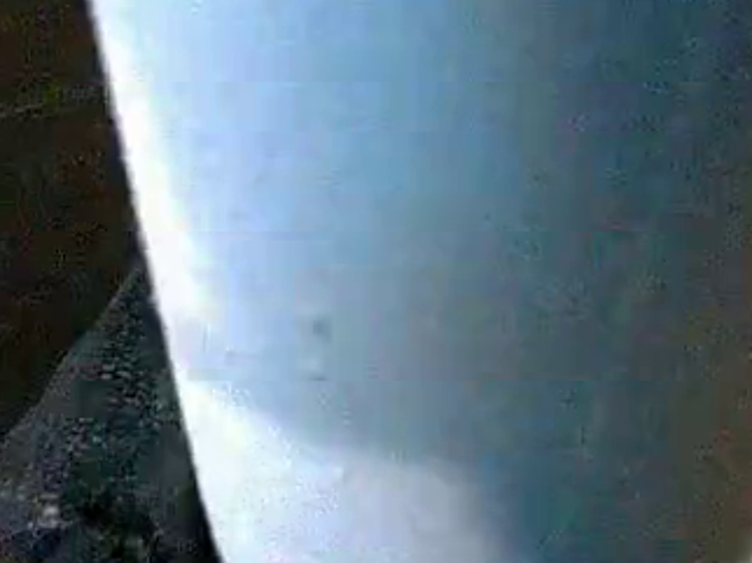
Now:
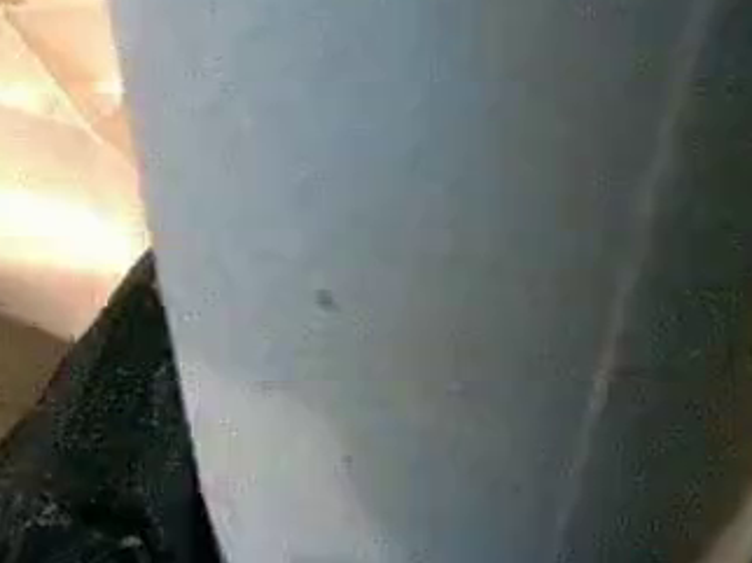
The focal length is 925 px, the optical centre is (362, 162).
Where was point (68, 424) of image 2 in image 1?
on the gripper
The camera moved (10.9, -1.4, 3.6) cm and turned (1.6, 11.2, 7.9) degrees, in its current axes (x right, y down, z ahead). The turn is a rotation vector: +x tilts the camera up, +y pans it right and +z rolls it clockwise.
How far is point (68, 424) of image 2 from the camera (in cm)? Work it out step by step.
Match in image 1: it moves with the camera, so can't triangulate
Depth ≈ 7.7 cm
